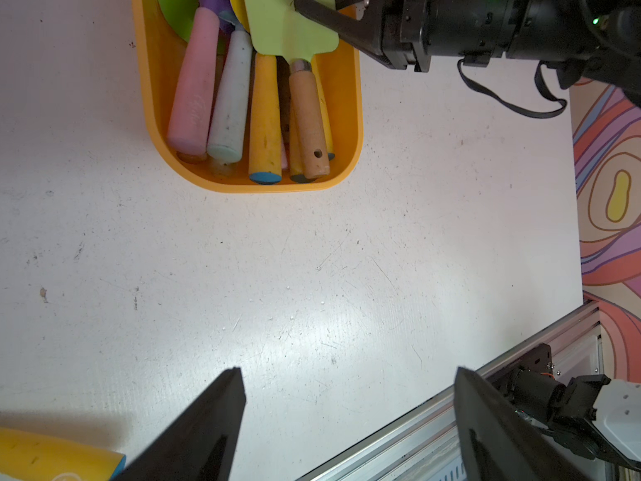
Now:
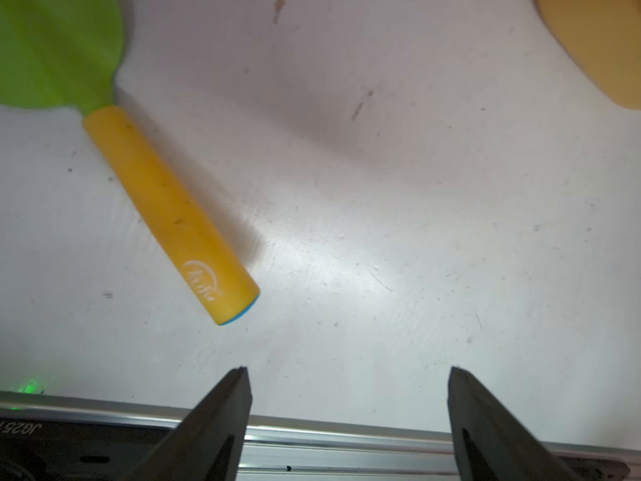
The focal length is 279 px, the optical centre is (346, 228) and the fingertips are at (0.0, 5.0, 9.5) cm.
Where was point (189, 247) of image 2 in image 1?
[50, 471]
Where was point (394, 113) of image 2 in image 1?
[162, 286]
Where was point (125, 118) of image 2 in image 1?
out of view
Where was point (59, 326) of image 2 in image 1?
out of view
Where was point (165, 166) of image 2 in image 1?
[12, 431]
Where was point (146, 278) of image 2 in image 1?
out of view
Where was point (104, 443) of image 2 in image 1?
out of view
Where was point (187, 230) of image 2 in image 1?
[44, 461]
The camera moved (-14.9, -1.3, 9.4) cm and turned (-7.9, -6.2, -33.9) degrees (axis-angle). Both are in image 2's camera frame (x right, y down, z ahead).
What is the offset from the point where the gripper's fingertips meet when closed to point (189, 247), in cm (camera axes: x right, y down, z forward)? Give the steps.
Match in image 1: (50, 471)
Lens distortion: small
Without the rotation = (50, 471) rotated by (7.9, 6.2, 33.9) degrees = (62, 233)
Parallax in x = 62 − 189 = -127 px
Pixels from centre = 62 − 346 = -284 px
Depth = (focal length × move right − pixels from centre × move ahead) / parallax = (279 × (-14.9) − (-284) × 9.4) / (-127) = (-4157.1 − (-2669.6)) / (-127) = -1487.5 / (-127) = 11.7 cm
Right of the camera = (x − centre x) × depth / focal length = (189 − 346) × 11.7 / 279 = -6.6 cm
Down from the camera = (y − centre y) × depth / focal length = (247 − 228) × 11.7 / 279 = 0.8 cm
Offset = (right, down, depth) − fingertips = (-6.6, 0.8, 11.7) − (0.0, 5.0, 9.5) = (-6.6, -4.2, 2.2) cm
Would the fingertips close on that exact spot? no
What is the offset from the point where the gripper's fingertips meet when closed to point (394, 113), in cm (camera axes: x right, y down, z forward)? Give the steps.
Match in image 1: (162, 286)
Lens distortion: small
Without the rotation = (162, 286) rotated by (7.9, 6.2, 33.9) degrees = (210, 149)
Parallax in x = 210 − 394 = -184 px
Pixels from centre = 210 − 346 = -136 px
Depth = (focal length × move right − pixels from centre × move ahead) / parallax = (279 × (-14.9) − (-136) × 9.4) / (-184) = (-4157.1 − (-1278.4)) / (-184) = -2878.7 / (-184) = 15.6 cm
Right of the camera ≈ 2.7 cm
Down from the camera ≈ -6.1 cm
Offset = (right, down, depth) − fingertips = (2.7, -6.1, 15.6) − (0.0, 5.0, 9.5) = (2.7, -11.1, 6.1) cm
Would the fingertips close on that exact spot? no
